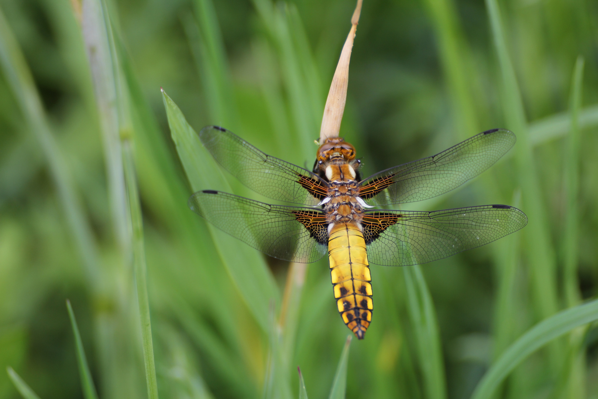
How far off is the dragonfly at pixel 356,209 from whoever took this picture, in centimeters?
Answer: 11.0
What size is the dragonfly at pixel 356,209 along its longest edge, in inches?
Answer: 2.9
